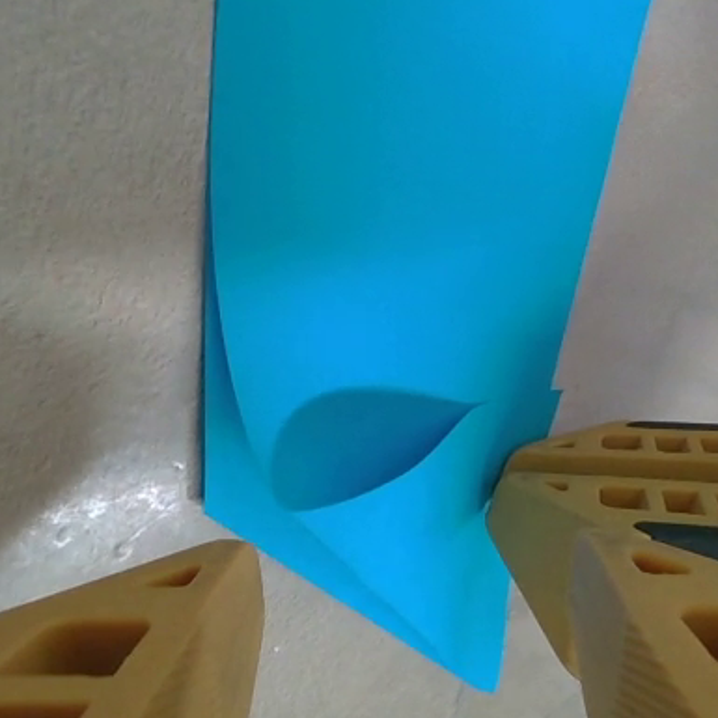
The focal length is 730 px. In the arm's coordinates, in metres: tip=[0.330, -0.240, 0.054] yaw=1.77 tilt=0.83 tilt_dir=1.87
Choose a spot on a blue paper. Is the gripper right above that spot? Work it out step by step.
Blue paper: at (429, 15)
Going straight down, the gripper lands at: (244, 456)
Offset right in the image ≈ 0.039 m
Offset up in the image ≈ 0.066 m
Image right, in the arm's axes = (cos(yaw), sin(yaw)) = (cos(1.77), sin(1.77)) = (-0.198, 0.980)
Image up, in the arm's axes = (-sin(yaw), cos(yaw)) = (-0.980, -0.198)
Move = offset right × image right + offset up × image up = 0.039 × (-0.198, 0.980) + 0.066 × (-0.980, -0.198) = (-0.072, 0.025) m
Goal = tip + move = (0.330, -0.240) + (-0.072, 0.025) = (0.258, -0.215) m
Distance to move = √((-0.072)² + 0.025²) = 0.076 m
Lined up (within 0.02 m)? 0.076 ≥ 0.02, so no
